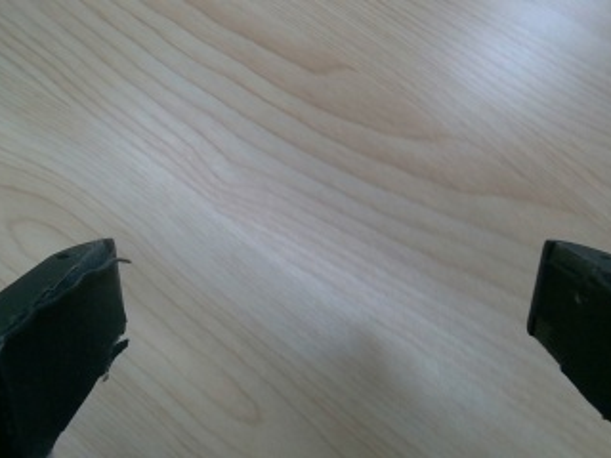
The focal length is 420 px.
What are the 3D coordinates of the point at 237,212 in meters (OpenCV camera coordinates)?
(-0.024, -0.006, 0.146)

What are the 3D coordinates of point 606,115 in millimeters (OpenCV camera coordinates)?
(134, -51, 188)

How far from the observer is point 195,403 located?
0.412 feet

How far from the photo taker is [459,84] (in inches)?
7.08

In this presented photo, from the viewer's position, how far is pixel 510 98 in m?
0.182

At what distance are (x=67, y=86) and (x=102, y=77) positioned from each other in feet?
0.042

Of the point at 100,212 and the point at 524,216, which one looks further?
the point at 524,216

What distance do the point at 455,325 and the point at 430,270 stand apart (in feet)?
0.068

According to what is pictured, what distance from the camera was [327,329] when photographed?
13.9cm

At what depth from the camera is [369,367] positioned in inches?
5.42

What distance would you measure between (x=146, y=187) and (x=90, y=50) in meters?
0.063

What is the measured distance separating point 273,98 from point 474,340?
0.116m

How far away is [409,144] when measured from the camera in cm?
16.7

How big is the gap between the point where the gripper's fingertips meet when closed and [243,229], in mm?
42

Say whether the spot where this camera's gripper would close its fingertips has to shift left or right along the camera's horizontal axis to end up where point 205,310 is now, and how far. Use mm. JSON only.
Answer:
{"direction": "left", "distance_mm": 38}

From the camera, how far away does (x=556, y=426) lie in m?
0.142

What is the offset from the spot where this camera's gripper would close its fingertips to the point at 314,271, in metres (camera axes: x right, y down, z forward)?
(-0.002, 0.008, 0.032)

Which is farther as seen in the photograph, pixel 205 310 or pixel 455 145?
pixel 455 145

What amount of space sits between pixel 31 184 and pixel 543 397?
19.0 centimetres

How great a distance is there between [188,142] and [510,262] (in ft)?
0.421

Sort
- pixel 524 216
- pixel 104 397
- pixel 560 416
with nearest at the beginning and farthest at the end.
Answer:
pixel 104 397 → pixel 560 416 → pixel 524 216

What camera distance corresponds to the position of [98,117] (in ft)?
0.489

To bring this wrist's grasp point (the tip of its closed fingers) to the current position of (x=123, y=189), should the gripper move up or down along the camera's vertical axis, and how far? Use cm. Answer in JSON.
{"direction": "up", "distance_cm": 2.0}

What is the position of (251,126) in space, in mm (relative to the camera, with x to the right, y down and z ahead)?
(-21, -39, 158)

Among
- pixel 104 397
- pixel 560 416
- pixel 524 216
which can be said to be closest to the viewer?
pixel 104 397

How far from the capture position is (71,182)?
0.460 feet

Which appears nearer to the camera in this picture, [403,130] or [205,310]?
[205,310]
